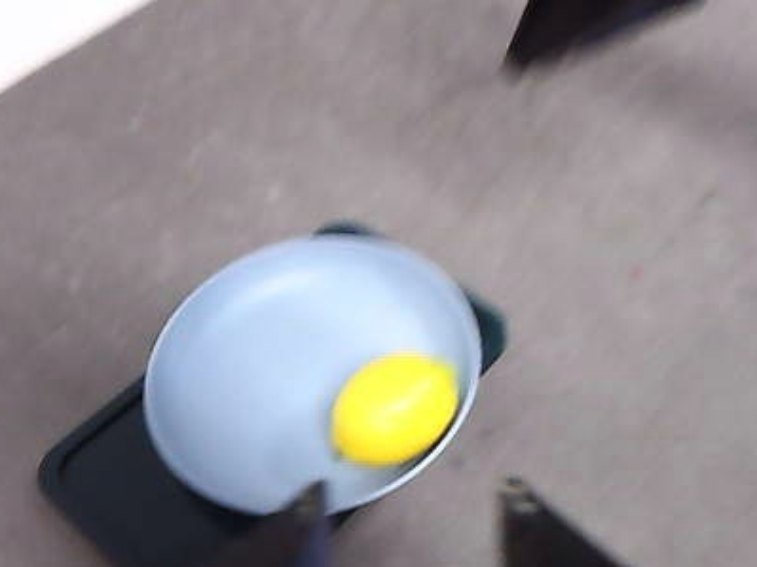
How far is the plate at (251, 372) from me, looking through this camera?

55.8 cm

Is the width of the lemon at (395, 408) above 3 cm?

yes

